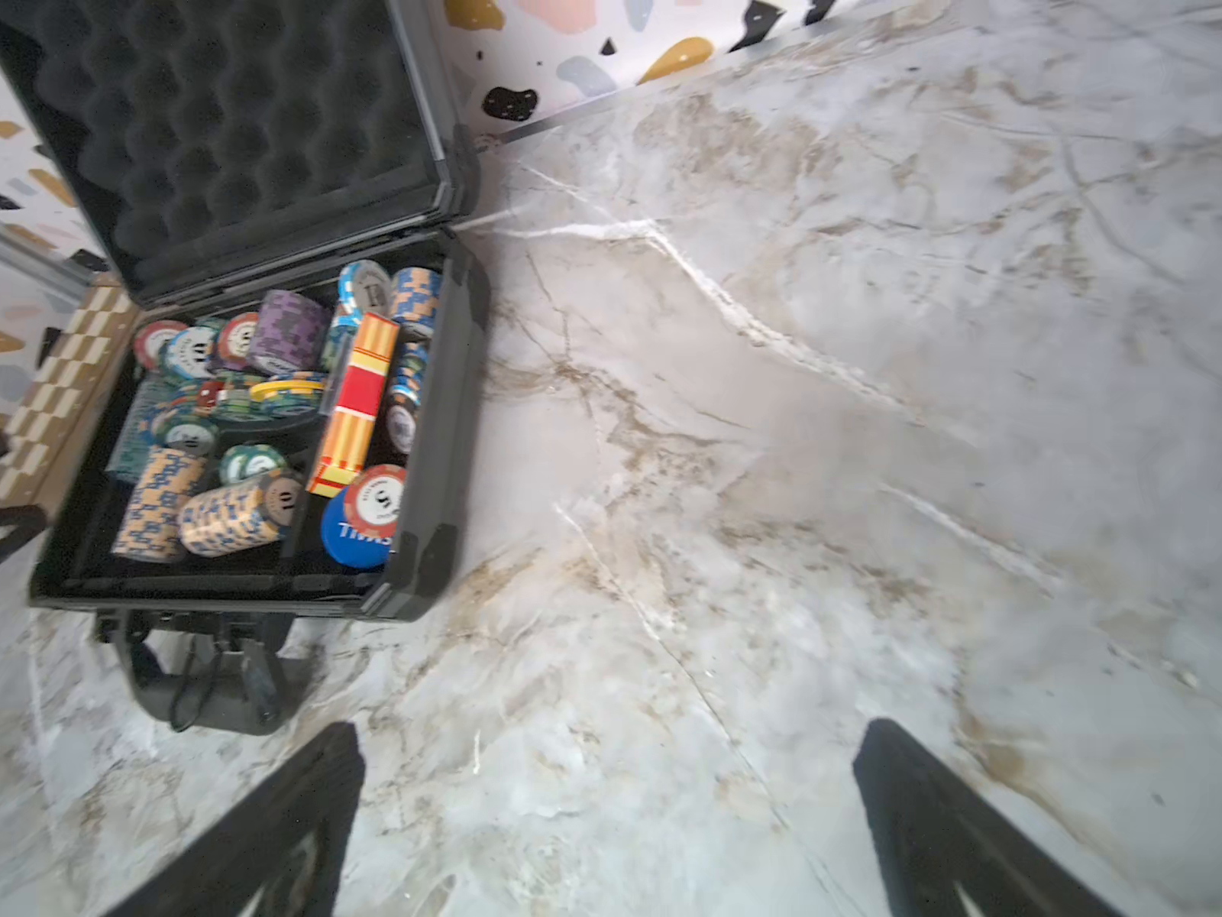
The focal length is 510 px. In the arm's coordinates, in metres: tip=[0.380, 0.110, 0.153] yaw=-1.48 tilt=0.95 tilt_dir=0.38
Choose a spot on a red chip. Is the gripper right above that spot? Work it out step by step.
Red chip: pixel (375, 494)
Going straight down, the gripper lands at: (736, 727)
Gap right in the image ≈ -0.186 m
Gap up in the image ≈ 0.106 m
Image right, in the arm's axes = (cos(yaw), sin(yaw)) = (cos(-1.48), sin(-1.48)) = (0.091, -0.996)
Image up, in the arm's axes = (-sin(yaw), cos(yaw)) = (0.996, 0.091)
Move = gap right · image right + gap up · image up = -0.186 · (0.091, -0.996) + 0.106 · (0.996, 0.091) = (0.089, 0.195) m
New position = tip + move = (0.380, 0.110) + (0.089, 0.195) = (0.469, 0.305) m
Distance to move = √(0.089² + 0.195²) = 0.214 m
Lined up (within 0.02 m)? 0.214 ≥ 0.02, so no
